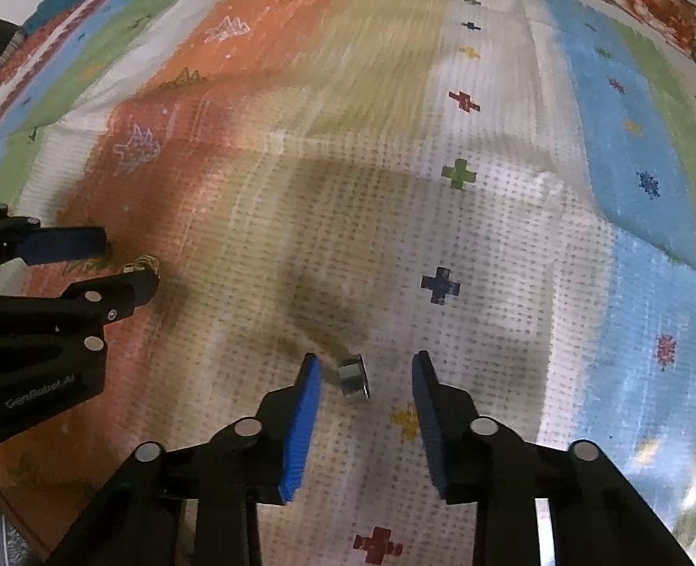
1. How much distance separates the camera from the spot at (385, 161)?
Approximately 15.9 cm.
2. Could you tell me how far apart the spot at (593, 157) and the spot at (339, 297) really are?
Approximately 17.6 cm.
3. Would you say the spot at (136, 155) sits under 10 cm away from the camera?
Nope.
